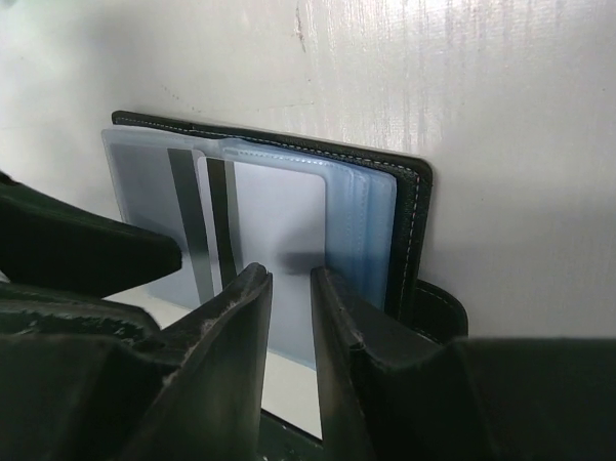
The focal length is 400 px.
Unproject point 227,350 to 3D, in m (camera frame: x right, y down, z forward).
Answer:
(-0.015, 0.022, 0.073)

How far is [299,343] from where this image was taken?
0.176 meters

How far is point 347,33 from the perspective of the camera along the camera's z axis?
4.59 inches

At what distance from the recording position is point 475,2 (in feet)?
0.313

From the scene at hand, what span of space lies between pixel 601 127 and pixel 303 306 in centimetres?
11.4

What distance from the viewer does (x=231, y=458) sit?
0.077m

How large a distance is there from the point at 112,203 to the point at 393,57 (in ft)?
0.649

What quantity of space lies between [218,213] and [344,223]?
59mm

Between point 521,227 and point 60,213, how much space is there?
0.172 meters

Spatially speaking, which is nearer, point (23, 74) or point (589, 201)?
point (589, 201)

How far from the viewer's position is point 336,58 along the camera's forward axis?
12.2cm

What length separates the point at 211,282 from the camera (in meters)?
0.190

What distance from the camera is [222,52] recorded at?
0.147 metres

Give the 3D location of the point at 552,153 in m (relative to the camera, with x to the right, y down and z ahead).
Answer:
(0.060, -0.019, 0.098)

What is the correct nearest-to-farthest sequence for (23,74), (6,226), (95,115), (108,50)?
(6,226) → (108,50) → (95,115) → (23,74)

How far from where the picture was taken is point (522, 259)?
0.113m

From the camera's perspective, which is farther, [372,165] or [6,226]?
[6,226]

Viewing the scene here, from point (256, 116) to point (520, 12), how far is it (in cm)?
8.9

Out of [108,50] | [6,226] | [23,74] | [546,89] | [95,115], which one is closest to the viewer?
[546,89]

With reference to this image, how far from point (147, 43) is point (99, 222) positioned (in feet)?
0.263

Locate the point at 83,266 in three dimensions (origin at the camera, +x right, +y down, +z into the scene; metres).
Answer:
(-0.101, 0.016, 0.177)

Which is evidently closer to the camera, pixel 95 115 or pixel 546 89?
pixel 546 89

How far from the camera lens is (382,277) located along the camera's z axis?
0.444 ft
